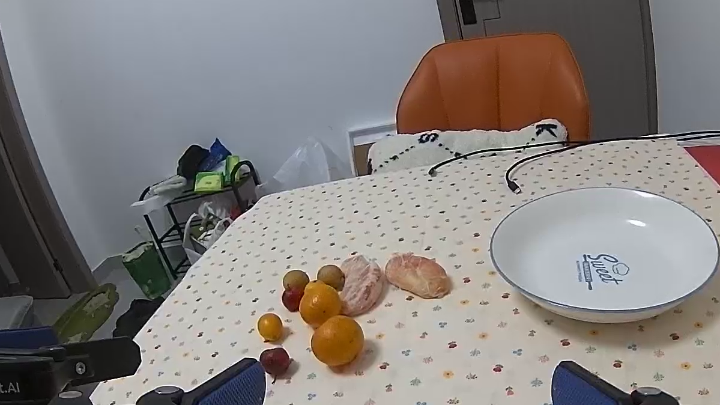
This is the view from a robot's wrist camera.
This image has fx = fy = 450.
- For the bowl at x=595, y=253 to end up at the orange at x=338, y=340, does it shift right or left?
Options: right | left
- left
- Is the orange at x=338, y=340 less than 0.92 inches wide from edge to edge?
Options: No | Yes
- No
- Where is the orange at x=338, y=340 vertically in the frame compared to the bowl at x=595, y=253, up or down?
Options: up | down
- down
